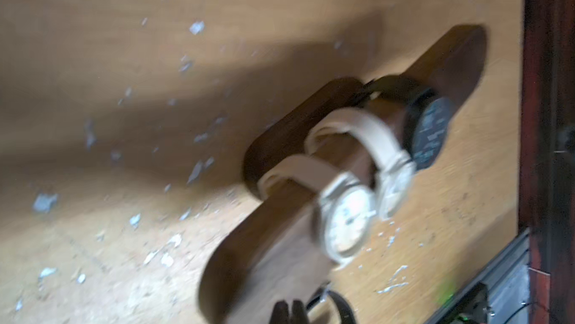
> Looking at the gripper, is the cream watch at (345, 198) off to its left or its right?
Right, I think.
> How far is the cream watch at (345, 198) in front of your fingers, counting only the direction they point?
About 4 centimeters, forward only.
